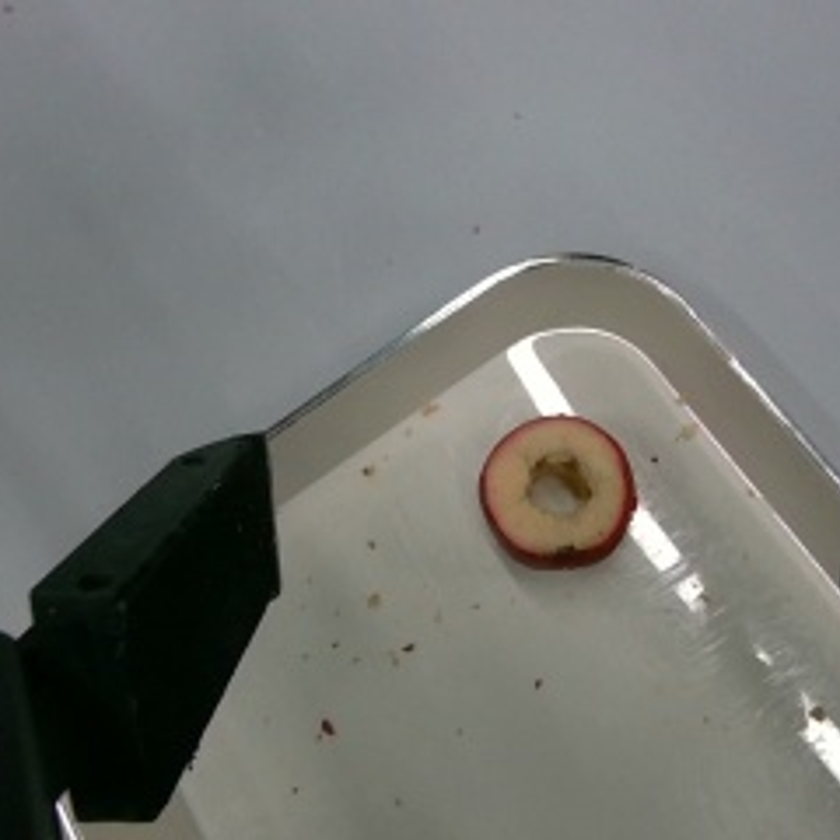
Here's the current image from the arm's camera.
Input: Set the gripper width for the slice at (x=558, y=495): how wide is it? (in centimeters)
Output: 2.8
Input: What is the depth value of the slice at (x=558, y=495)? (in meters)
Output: 0.148
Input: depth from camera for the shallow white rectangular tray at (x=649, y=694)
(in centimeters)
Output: 14.5
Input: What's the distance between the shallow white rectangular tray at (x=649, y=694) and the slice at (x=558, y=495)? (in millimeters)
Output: 42
